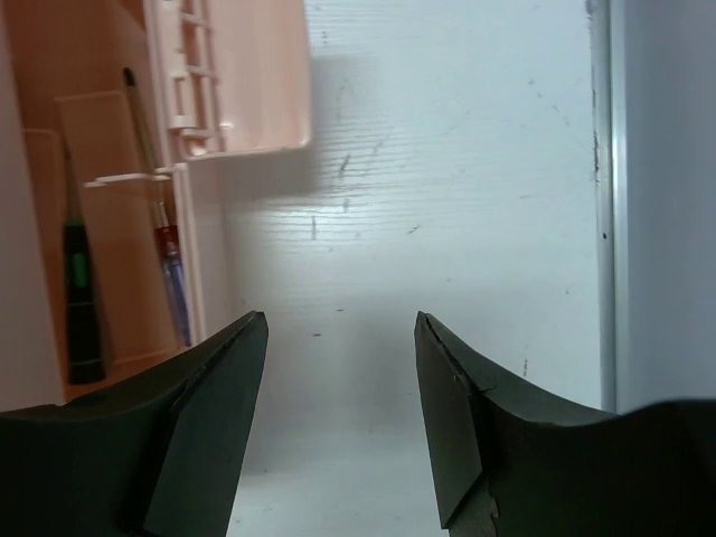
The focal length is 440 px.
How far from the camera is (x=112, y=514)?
63 millimetres

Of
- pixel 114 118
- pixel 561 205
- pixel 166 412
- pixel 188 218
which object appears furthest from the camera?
pixel 561 205

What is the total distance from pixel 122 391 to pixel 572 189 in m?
0.287

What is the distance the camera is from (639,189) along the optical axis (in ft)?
0.979

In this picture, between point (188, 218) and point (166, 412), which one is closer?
point (166, 412)

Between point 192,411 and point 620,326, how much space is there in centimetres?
31.0

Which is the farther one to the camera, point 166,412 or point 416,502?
point 416,502

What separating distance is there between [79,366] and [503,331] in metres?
0.269

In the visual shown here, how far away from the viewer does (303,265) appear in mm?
282

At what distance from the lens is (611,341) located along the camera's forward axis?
1.005ft

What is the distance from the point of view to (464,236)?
0.937ft

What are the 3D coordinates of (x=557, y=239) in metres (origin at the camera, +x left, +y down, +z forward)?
(-0.132, -0.023, 0.289)

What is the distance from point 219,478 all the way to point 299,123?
139 millimetres

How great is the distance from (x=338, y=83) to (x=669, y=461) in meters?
0.277

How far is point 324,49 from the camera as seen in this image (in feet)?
0.891

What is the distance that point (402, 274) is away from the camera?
28.5 cm

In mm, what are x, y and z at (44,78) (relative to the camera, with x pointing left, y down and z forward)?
(188, -118, 260)

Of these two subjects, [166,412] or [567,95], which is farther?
[567,95]

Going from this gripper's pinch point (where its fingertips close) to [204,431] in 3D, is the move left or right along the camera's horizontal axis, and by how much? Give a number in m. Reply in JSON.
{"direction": "left", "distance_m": 0.026}

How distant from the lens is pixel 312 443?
291mm

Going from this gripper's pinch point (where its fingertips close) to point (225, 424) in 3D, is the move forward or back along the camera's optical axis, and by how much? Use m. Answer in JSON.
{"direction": "back", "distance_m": 0.043}

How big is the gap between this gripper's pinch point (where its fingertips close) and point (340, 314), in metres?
0.136

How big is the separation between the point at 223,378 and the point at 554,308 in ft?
0.818

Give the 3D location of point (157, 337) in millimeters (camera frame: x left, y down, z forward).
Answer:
(127, 39, 276)

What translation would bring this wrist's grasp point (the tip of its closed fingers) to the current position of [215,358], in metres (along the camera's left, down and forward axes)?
(0.027, 0.003, -0.048)

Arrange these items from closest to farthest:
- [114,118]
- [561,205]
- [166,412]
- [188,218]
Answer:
[166,412] < [188,218] < [114,118] < [561,205]

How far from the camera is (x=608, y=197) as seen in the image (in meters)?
0.296
